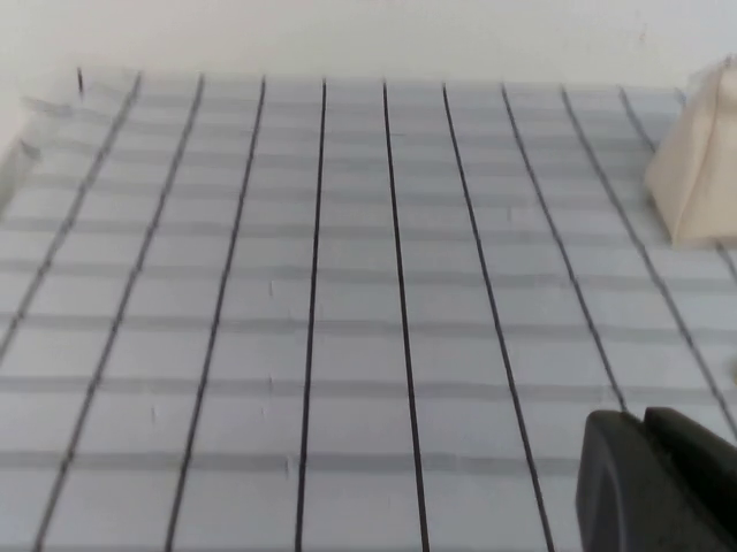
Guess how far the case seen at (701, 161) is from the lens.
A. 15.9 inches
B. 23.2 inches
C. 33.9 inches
A

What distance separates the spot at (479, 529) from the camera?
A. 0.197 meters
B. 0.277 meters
B

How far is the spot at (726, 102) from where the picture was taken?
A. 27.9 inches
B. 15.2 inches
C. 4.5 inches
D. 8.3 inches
B

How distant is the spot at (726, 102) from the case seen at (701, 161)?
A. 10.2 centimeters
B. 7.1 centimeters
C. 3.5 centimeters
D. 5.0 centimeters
C

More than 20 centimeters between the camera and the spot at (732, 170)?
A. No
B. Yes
B

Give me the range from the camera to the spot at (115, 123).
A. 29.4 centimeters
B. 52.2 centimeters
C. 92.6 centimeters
B

